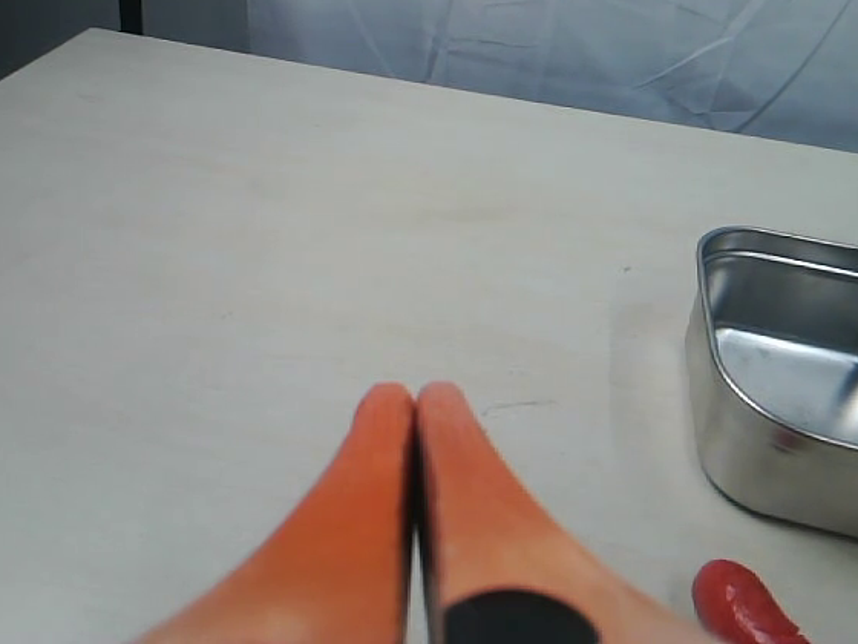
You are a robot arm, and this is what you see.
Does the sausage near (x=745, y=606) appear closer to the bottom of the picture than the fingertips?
Yes.

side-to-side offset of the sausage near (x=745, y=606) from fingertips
Approximately 117 mm to the right.

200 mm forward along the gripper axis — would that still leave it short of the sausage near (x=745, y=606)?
No.

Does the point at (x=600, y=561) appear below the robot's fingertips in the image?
Yes.

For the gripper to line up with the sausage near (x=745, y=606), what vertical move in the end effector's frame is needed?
The sausage near (x=745, y=606) is 140 mm down.

